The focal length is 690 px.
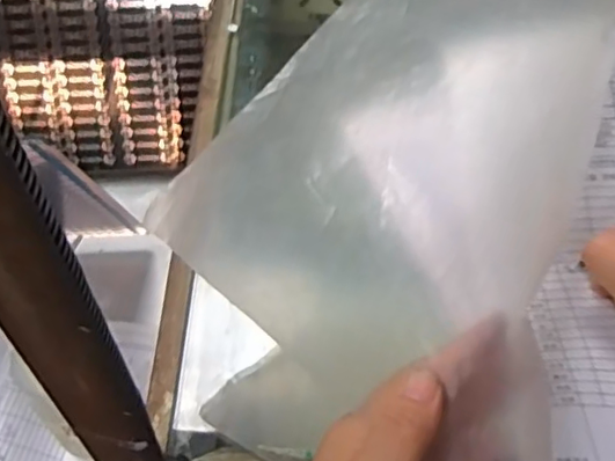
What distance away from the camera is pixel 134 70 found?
756 mm

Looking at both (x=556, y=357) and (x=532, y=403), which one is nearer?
(x=532, y=403)

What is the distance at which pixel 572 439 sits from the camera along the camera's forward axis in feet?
1.008

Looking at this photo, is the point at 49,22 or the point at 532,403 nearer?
the point at 532,403

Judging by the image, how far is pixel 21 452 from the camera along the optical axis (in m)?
0.589

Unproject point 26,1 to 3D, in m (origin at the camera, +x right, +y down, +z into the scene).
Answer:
(-0.303, -0.246, 0.721)

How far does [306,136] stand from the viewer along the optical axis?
0.969 feet

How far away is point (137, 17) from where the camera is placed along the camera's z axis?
73.9 centimetres

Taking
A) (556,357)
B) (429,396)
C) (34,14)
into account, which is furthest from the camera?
(34,14)

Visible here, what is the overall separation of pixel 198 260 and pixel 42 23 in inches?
22.28

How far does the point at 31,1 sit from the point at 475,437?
66.3 cm

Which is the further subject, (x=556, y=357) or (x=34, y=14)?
(x=34, y=14)

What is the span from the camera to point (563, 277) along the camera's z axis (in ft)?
1.202

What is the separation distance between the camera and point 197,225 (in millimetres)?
280

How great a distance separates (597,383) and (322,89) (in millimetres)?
184

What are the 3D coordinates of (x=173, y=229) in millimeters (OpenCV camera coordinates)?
(-55, 0, 276)

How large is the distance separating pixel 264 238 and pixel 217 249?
0.021 metres

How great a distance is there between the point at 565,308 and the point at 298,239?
0.152m

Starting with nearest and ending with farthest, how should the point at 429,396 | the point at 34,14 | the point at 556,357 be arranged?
the point at 429,396, the point at 556,357, the point at 34,14

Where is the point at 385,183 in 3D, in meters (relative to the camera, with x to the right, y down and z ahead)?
(0.032, -0.020, 0.289)

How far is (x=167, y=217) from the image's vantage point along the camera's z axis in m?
0.277

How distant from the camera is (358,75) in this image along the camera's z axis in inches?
11.85

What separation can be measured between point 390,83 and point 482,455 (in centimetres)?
15.6
